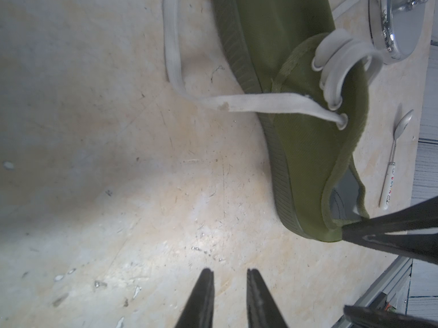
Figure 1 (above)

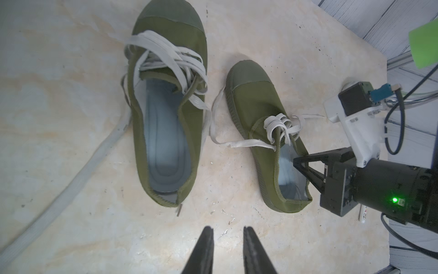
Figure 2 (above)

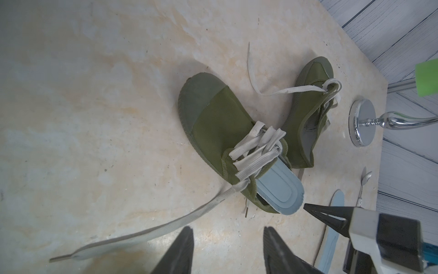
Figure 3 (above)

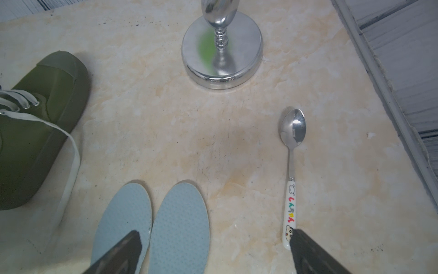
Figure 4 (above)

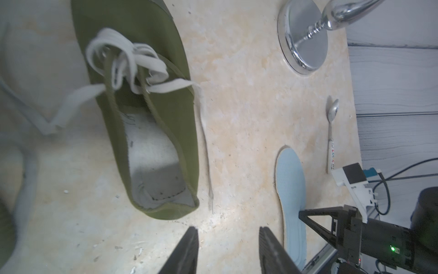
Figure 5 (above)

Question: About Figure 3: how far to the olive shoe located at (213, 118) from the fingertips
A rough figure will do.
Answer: ~14 cm

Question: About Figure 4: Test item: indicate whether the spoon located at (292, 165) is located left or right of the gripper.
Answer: Right

